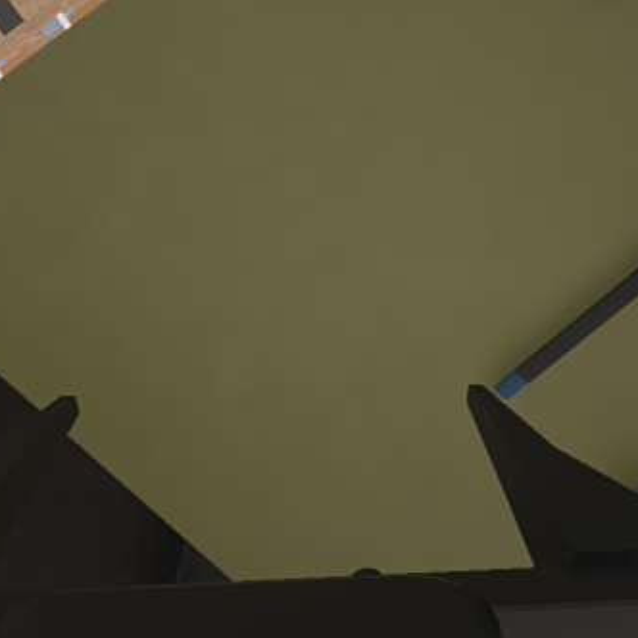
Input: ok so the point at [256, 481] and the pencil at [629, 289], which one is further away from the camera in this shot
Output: The more distant is the point at [256, 481].
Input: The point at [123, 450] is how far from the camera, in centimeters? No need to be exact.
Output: The camera is 25 cm from the point at [123, 450].
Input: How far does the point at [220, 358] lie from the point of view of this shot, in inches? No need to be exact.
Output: The camera is 9 in from the point at [220, 358].
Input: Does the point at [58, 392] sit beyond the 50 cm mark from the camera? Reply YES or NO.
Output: NO
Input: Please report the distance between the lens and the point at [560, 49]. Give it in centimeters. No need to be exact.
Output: That's 15 cm.
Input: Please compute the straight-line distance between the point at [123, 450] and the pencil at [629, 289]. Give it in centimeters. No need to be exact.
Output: Just about 27 cm.
